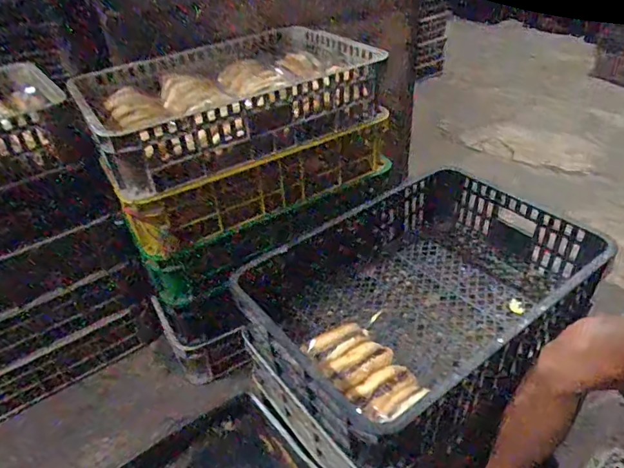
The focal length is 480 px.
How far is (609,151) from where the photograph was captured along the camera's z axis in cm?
220.7

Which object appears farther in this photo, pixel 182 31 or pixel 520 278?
pixel 182 31

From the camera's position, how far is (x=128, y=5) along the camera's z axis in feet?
3.64

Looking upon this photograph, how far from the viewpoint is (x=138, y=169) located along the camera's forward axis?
902 millimetres

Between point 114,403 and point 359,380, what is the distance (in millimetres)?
632

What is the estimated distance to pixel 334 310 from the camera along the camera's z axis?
3.322ft

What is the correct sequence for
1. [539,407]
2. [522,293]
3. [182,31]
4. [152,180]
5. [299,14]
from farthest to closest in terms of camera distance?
[299,14] → [182,31] → [522,293] → [152,180] → [539,407]

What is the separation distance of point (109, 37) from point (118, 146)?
1.316 feet

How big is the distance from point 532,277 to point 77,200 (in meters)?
1.05

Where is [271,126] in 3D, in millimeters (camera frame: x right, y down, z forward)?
(-81, -213, 945)

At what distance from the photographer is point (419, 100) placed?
232.1cm

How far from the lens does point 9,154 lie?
89.0 centimetres

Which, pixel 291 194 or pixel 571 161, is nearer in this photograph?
pixel 291 194

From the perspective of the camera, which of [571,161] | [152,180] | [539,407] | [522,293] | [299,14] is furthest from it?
[571,161]

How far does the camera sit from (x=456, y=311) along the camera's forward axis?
38.33 inches

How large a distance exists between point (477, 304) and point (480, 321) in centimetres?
4.9

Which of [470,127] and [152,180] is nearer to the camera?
[152,180]

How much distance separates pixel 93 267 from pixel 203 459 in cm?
49.9

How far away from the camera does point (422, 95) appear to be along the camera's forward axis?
2.38 m

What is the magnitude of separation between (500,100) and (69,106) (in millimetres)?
1989

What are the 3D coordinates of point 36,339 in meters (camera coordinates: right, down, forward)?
(-0.643, 0.246, 1.116)

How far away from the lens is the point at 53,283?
1067 millimetres

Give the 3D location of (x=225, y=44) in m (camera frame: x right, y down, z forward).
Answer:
(-0.231, -0.508, 1.284)
